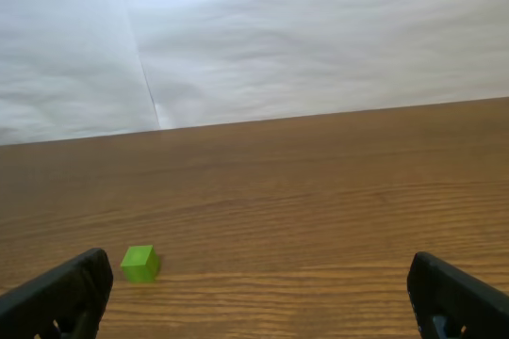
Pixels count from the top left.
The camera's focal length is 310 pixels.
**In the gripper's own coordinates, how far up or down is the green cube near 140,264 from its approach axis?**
down: 156 millimetres

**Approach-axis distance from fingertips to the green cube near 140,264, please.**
156 millimetres

